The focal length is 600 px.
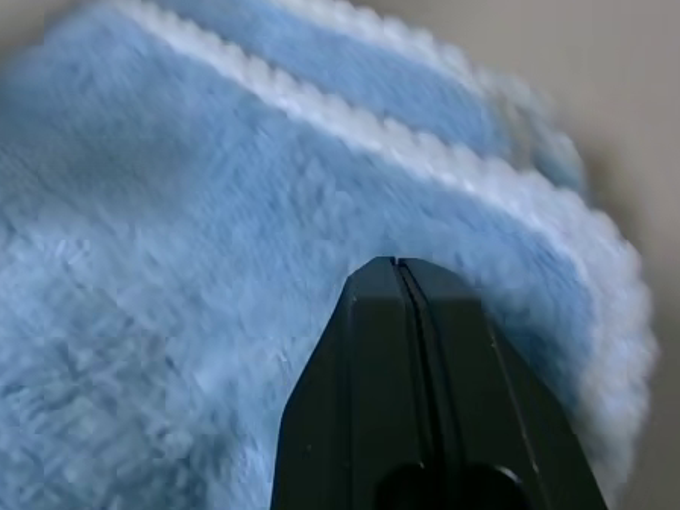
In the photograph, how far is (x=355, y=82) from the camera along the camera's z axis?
0.394ft

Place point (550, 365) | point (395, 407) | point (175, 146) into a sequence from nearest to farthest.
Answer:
point (395, 407) < point (550, 365) < point (175, 146)

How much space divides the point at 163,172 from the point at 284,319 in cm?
4.2

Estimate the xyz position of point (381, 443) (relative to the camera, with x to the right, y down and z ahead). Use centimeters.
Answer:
(0.4, 1.8, 6.0)

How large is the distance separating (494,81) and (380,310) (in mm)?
67

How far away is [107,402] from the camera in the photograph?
9.3 cm

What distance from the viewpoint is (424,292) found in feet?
0.255

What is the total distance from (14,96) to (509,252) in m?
0.118

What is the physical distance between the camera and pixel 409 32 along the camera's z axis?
12.5cm

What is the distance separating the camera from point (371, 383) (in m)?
0.065

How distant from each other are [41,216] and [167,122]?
31 mm

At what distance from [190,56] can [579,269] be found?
3.68 inches

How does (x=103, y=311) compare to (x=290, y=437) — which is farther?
(x=103, y=311)

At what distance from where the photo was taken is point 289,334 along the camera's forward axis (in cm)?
9.7

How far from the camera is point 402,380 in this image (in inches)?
2.58

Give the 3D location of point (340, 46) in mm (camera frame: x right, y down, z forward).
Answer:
(0, -45, 126)

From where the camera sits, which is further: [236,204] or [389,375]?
[236,204]

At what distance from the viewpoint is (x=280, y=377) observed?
0.094m

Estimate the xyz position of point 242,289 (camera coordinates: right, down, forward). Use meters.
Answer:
(-0.017, 0.006, 0.102)

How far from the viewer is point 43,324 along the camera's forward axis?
102 millimetres

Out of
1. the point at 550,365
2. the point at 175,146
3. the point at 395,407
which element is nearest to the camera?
the point at 395,407
